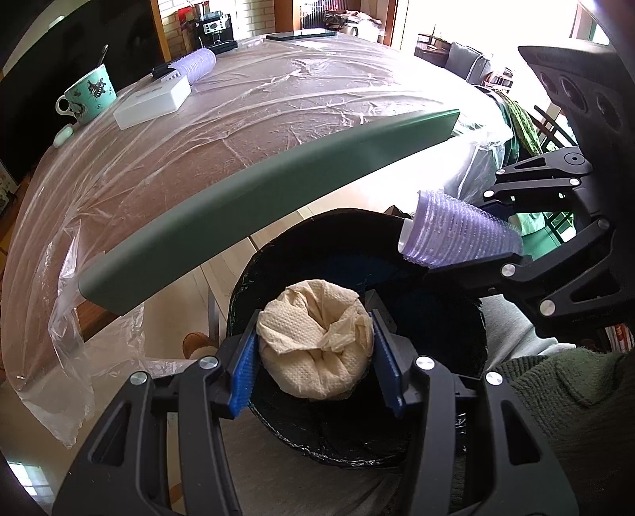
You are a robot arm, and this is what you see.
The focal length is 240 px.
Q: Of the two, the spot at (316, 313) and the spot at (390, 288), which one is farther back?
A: spot at (390, 288)
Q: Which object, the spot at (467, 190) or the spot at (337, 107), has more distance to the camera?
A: spot at (467, 190)
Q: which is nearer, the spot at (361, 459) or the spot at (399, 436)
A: spot at (361, 459)
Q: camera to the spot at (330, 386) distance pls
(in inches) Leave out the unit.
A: 3.3
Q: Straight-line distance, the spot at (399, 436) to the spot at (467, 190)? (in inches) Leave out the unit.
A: 13.8
